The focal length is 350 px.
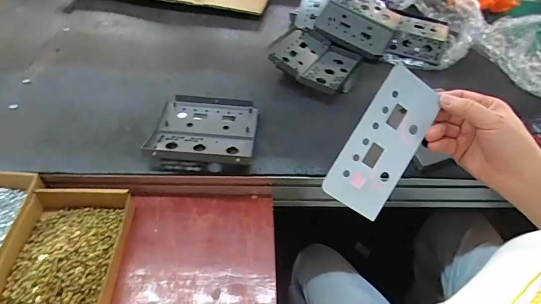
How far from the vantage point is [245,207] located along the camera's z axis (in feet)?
1.77

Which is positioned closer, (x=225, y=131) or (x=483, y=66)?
(x=225, y=131)

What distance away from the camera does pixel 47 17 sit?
2.732ft

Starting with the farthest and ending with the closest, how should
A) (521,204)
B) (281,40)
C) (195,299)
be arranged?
1. (281,40)
2. (195,299)
3. (521,204)

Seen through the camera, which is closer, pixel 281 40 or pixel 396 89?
pixel 396 89

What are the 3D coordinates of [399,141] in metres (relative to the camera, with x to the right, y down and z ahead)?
(0.137, -0.011, 0.371)

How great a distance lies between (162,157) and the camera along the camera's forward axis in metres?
0.52

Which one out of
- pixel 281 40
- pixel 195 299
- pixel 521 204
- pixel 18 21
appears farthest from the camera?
pixel 18 21

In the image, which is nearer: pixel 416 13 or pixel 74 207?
pixel 74 207

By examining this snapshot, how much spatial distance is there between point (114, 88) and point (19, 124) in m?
0.16

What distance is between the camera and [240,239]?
50.6 cm

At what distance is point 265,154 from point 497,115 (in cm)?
30.9

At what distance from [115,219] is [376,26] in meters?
0.63

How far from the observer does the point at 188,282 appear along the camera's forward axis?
461 millimetres

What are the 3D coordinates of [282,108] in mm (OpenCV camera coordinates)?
(20, -76, 604)

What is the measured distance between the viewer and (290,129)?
1.908ft

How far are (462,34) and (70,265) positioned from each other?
870mm

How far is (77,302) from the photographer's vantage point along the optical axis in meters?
0.42

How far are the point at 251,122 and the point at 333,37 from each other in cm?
29.4

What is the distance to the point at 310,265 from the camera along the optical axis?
29.43 inches

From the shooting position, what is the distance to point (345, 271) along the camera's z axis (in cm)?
69.4

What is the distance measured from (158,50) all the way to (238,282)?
49.3 cm

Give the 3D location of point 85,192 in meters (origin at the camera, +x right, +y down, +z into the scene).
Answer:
(-0.265, 0.059, 0.498)
